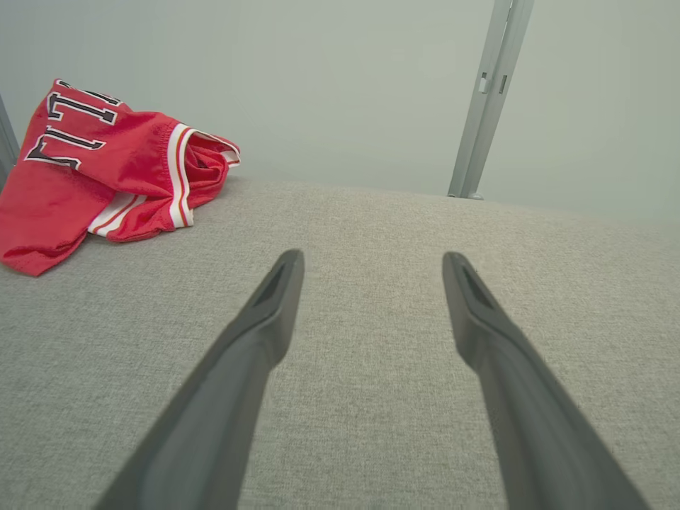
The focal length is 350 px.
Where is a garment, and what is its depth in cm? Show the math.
Pixel: (118, 168)
Endpoints: (17, 162), (178, 227)
Size in the image = sqrt((178 - 17)^2 + (227 - 162)^2) = 174 px
Real size ≈ 16.4 cm
Depth = focal length * real size / size in the image = 350 * 16.4 / 174 = 33.0 cm
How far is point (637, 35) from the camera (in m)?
0.642
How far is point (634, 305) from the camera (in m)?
0.298
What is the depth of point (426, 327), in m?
0.251
